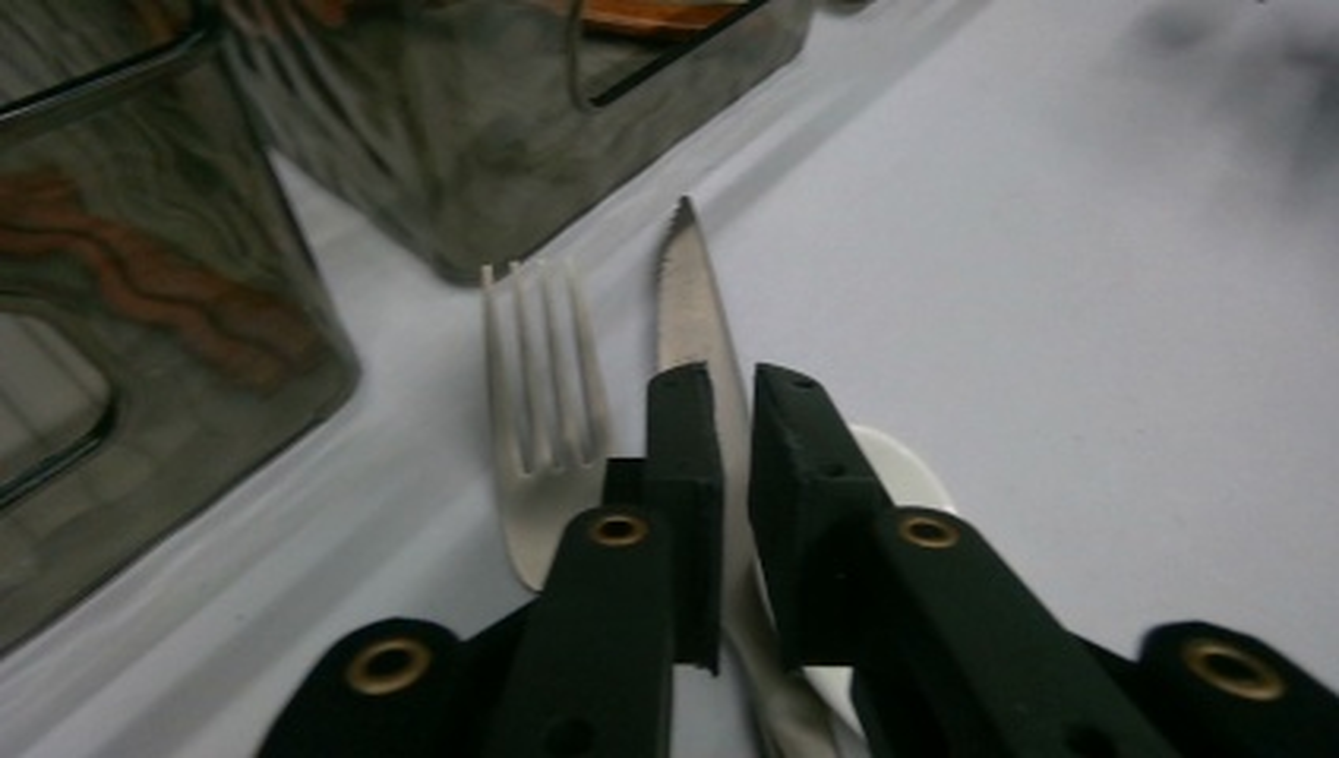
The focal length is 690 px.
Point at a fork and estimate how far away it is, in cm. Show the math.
Pixel: (551, 418)
Endpoints: (494, 427), (608, 420)
Apparent span = sqrt((608 - 494)^2 + (427 - 420)^2) = 114 px
True span ≈ 2.3 cm
Depth = focal length * true span / apparent span = 690 * 2.3 / 114 = 13.9 cm
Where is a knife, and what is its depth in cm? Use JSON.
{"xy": [787, 705], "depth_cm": 10.9}
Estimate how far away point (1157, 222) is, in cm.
20.1
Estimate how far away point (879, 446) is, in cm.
11.2
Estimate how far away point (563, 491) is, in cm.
13.2
